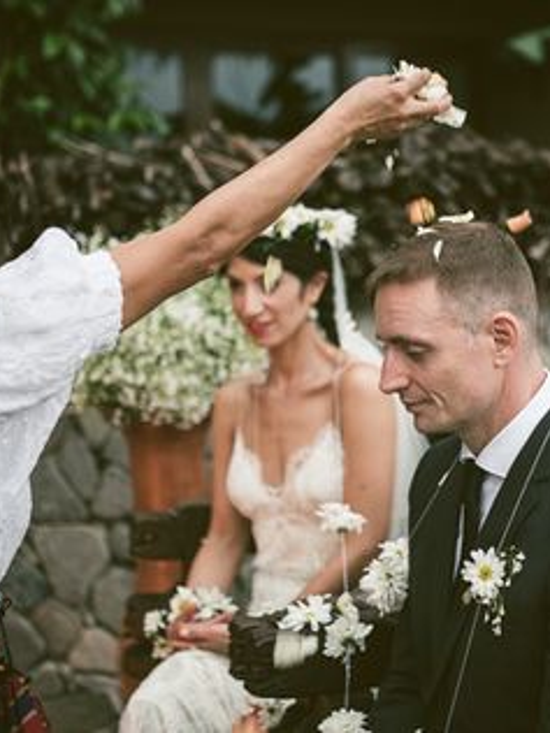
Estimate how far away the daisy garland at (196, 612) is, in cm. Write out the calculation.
Edge pixels: (151, 654), (234, 601)
Physical span ≈ 28.1 cm
Apparent span = √((234 − 151)² + (654 − 601)²) = 98 px
Focal length ≈ 1300 px
Depth = focal length × physical span / apparent span = 1300 × 28.1 / 98 = 372.8 cm
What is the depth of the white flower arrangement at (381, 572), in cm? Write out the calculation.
Edge pixels: (387, 540), (385, 615)
Physical span ≈ 17.6 cm
Apparent span = √((387 − 385)² + (615 − 540)²) = 75 px
Depth = focal length × physical span / apparent span = 1300 × 17.6 / 75 = 305.1 cm
